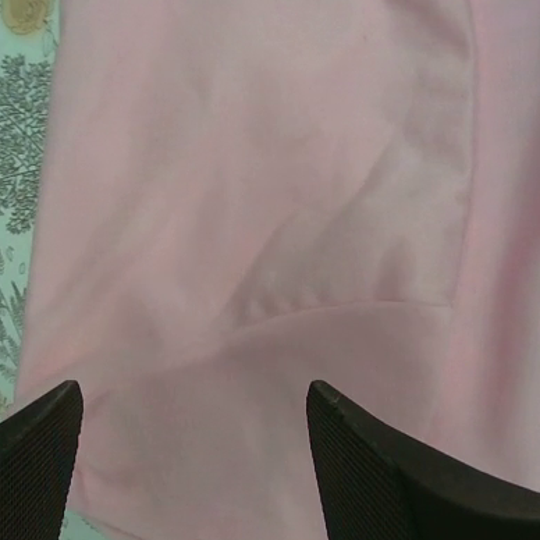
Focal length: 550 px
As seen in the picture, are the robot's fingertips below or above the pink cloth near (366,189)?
below
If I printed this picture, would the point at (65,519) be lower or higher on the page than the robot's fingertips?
lower
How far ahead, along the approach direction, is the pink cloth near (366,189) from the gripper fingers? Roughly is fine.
0.10 m
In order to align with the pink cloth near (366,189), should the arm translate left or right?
right
